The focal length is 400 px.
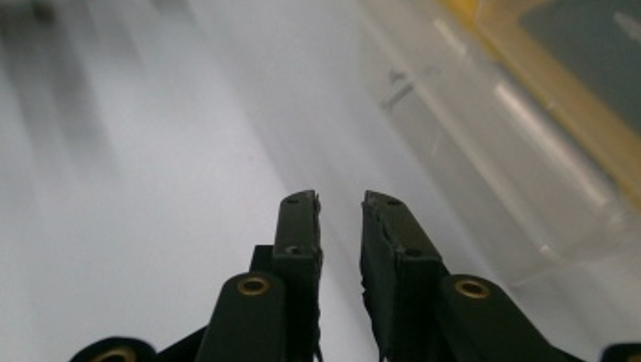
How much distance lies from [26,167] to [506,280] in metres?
0.26

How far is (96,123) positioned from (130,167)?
0.04 m

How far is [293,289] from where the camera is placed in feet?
0.24

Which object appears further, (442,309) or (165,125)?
(165,125)

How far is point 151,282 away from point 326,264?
86 mm

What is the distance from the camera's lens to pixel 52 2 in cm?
27.2

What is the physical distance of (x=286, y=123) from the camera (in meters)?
0.22

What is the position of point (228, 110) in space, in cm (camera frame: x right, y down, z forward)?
(-5.3, -4.0, 22.5)

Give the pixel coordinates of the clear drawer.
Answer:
(500,128)

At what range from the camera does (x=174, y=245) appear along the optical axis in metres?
0.20

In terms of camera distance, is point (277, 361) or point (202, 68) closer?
point (277, 361)

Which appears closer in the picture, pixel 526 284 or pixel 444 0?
pixel 526 284

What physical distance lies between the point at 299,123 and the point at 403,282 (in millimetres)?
156

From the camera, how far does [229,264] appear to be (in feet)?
0.62

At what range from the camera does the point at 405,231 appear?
0.269ft

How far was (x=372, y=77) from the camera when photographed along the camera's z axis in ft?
0.74

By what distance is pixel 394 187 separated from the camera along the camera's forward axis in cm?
20.0

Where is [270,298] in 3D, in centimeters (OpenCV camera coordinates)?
(-0.8, 2.0, 6.5)
